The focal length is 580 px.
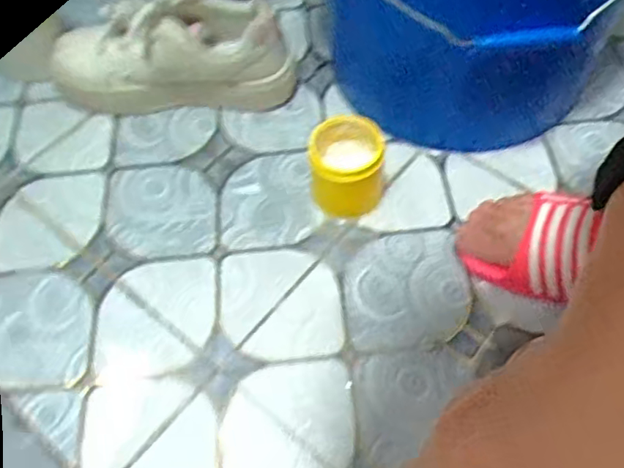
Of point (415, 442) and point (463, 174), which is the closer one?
point (415, 442)

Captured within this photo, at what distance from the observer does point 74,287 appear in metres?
0.512

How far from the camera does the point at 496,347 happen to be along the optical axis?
45.9 centimetres

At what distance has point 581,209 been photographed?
0.462m

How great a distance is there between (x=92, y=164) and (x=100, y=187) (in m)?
0.028

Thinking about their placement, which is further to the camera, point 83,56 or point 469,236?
point 83,56

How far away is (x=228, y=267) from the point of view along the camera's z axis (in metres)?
0.511

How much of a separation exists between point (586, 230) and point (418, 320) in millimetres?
151

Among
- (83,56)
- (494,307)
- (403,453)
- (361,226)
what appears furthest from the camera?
(83,56)

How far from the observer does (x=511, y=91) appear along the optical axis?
510 mm

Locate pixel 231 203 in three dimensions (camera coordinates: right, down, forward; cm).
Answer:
(-7.6, -2.8, 54.6)

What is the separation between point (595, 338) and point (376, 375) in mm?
273

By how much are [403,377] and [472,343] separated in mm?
63

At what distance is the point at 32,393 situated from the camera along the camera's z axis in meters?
0.471

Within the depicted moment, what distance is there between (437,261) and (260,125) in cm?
23.2

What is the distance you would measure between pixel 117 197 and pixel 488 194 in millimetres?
353

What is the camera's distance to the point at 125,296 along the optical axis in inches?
19.92

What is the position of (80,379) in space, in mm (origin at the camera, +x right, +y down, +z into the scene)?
(-187, 118, 473)

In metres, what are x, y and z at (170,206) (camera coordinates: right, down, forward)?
(-0.135, -0.026, 0.555)

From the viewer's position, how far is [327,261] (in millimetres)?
512

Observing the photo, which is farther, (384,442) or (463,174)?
(463,174)

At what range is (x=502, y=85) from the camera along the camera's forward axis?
0.496 metres

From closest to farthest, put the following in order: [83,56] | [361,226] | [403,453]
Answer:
[403,453] → [361,226] → [83,56]
